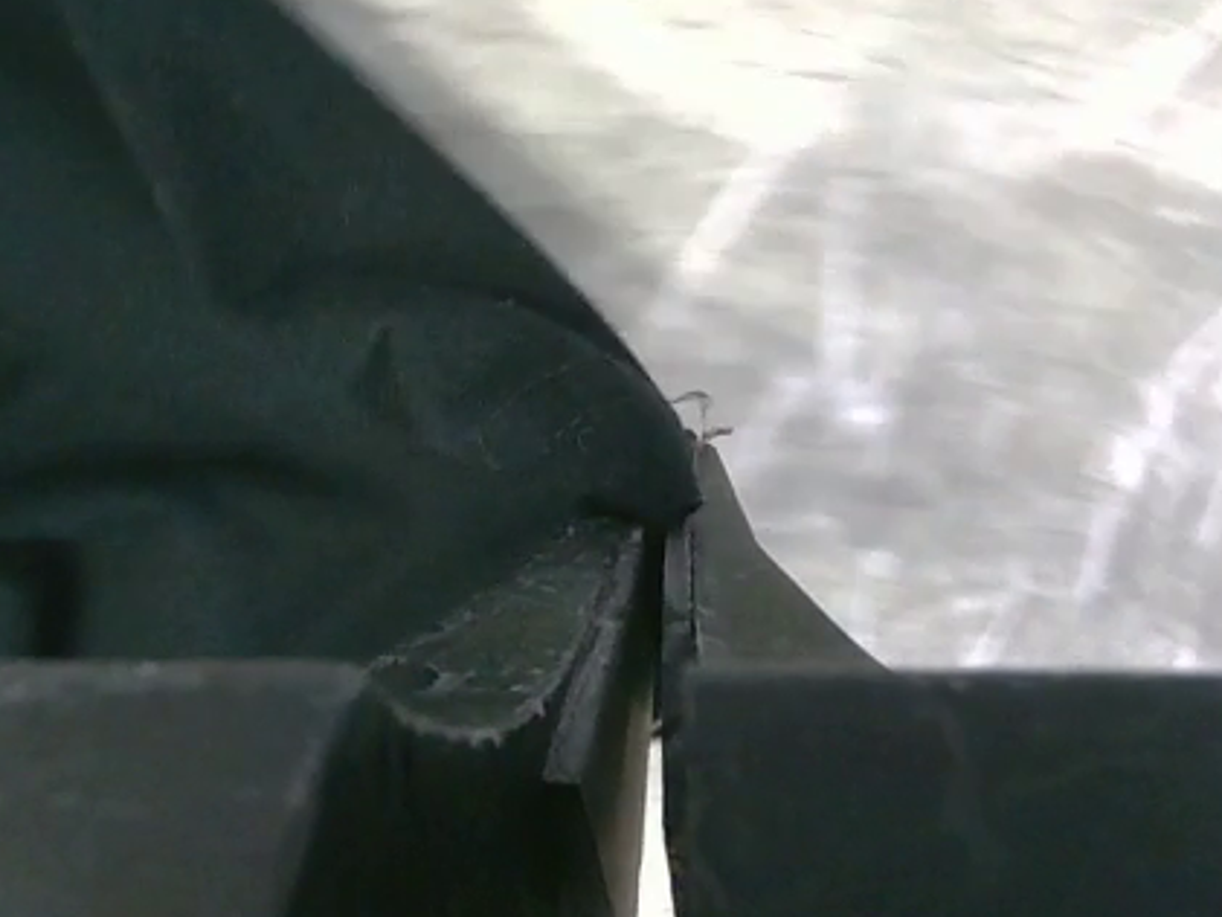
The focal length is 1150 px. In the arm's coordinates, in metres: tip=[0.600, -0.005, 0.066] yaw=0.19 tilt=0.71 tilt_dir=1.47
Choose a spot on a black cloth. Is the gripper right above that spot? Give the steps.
Black cloth: pixel (152, 358)
Going straight down, the gripper lands at: (621, 393)
Offset right in the image ≈ -0.071 m
Offset up in the image ≈ 0.008 m
Image right, in the arm's axes = (cos(yaw), sin(yaw)) = (cos(0.19), sin(0.19)) = (0.982, 0.189)
Image up, in the arm's axes = (-sin(yaw), cos(yaw)) = (-0.189, 0.982)
Move = offset right × image right + offset up × image up = -0.071 × (0.982, 0.189) + 0.008 × (-0.189, 0.982) = (-0.071, -0.006) m
New position = tip + move = (0.600, -0.005) + (-0.071, -0.006) = (0.529, -0.011) m
Length of the move = √((-0.071)² + (-0.006)²) = 0.071 m
Lined up (within 0.02 m)? 0.071 ≥ 0.02, so no
